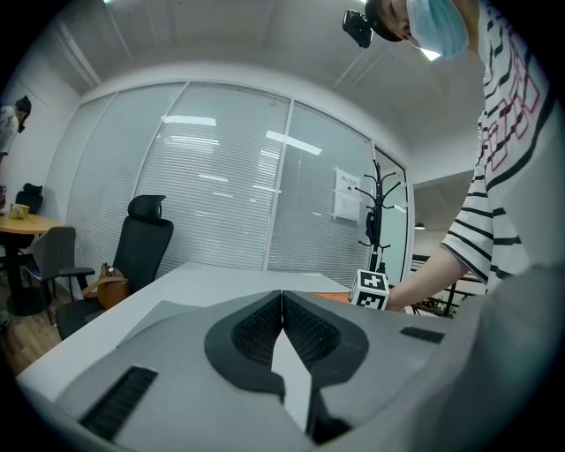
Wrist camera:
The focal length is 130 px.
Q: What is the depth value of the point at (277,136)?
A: 1.023m.
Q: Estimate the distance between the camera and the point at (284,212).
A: 1.020m.
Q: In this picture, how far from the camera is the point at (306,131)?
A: 1.115m.
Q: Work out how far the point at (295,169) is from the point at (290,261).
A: 0.758m.
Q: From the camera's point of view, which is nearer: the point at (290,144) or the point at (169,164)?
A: The point at (169,164).
